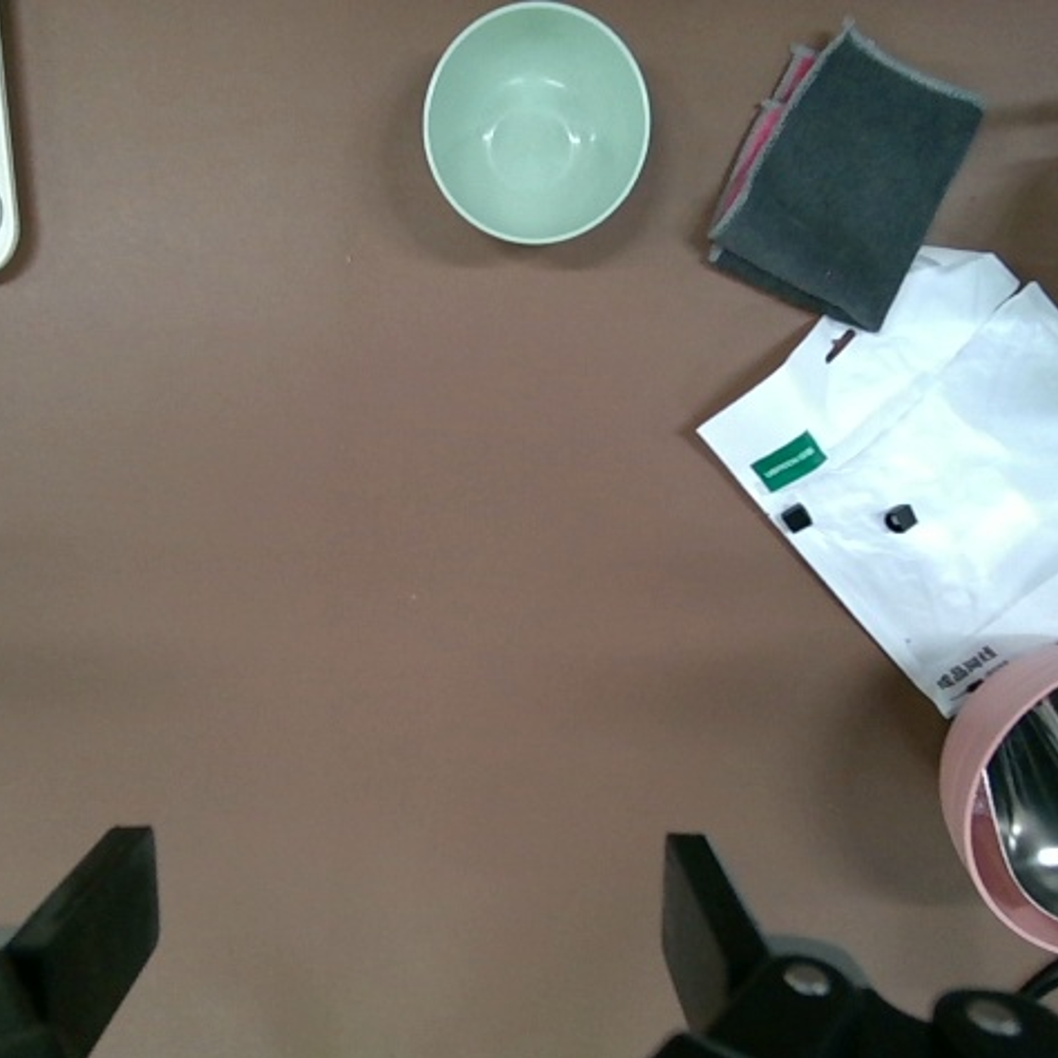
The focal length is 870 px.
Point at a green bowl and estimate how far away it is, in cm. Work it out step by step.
Position in the image: (536, 117)
Opposite edges: (453, 207), (620, 40)
Span in pixels = sqrt((620 - 453)**2 + (207 - 40)**2) = 236 px
True span ~ 12.0 cm
Distance = focal length * true span / span in pixels = 870 * 12.0 / 236 = 44.2 cm
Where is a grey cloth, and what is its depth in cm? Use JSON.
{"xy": [849, 170], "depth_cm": 49.1}
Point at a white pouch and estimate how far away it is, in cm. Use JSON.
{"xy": [960, 478], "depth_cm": 53.5}
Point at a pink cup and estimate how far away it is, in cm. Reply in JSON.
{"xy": [967, 771], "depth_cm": 51.6}
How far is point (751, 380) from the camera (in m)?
0.531
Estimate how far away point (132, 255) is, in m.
0.517
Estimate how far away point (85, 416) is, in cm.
53.7
